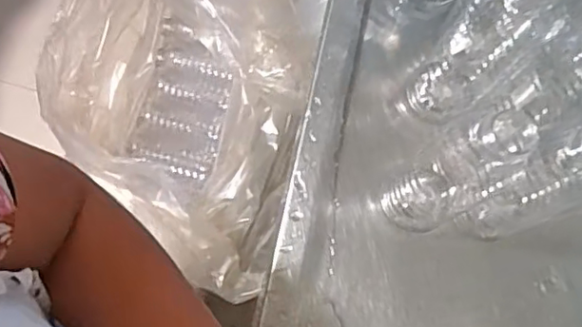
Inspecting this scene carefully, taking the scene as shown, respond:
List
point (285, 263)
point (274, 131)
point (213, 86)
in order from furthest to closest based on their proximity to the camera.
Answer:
point (213, 86), point (274, 131), point (285, 263)

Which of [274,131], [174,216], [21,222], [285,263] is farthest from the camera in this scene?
[274,131]

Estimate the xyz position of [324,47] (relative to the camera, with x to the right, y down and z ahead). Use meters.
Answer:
(0.030, -0.110, 0.577)

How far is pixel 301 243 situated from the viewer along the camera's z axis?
1.680ft

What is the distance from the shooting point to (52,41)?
0.909 meters

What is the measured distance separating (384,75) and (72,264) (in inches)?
14.92

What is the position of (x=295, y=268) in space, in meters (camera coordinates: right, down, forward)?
(0.001, 0.085, 0.505)

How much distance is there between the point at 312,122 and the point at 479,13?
163 millimetres

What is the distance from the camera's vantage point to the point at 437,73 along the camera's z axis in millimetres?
545

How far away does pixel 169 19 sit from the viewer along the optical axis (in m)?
1.015

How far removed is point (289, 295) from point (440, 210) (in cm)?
14.8

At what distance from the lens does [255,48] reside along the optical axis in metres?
0.873

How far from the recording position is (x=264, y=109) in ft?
2.827

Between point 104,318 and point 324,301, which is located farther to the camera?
point 324,301

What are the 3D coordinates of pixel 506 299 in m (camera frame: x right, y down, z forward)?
(0.168, 0.108, 0.524)

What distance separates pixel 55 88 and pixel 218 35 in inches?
10.34

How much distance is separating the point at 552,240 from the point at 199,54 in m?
0.676

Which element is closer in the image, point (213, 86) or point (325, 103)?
point (325, 103)

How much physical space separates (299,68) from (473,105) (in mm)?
358

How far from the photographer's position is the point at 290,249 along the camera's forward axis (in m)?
0.507

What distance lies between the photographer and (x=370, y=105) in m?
0.613

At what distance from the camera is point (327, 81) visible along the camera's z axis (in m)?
0.561

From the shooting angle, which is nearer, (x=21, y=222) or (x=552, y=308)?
(x=21, y=222)
